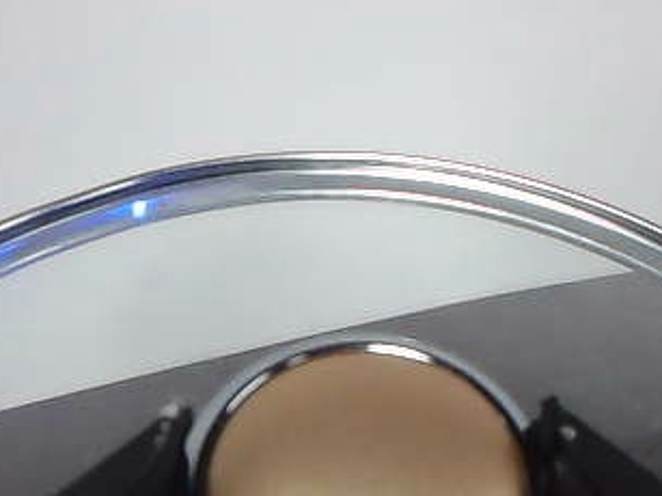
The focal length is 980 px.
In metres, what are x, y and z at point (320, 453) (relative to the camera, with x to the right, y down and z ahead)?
(-0.001, 0.021, 0.102)

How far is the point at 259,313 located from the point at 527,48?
336mm

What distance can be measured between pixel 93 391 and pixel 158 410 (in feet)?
0.265

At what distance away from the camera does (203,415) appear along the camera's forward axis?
4.22 inches

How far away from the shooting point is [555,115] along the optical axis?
0.851 m

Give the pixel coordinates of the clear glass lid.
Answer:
(369, 182)

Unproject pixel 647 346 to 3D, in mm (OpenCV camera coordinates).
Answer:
(263, 82, 806)

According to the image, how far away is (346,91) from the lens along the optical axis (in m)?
0.815

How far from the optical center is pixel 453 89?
82.7 cm

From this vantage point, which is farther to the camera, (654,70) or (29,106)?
(654,70)

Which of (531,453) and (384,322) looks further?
(384,322)

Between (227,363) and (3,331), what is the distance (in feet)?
0.648

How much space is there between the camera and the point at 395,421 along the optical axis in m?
0.103

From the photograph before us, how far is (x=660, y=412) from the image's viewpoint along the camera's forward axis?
0.731 metres

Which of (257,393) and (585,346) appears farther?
(585,346)

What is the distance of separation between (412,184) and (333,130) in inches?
23.57

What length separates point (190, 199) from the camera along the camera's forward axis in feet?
0.734

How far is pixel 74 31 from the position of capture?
29.97 inches
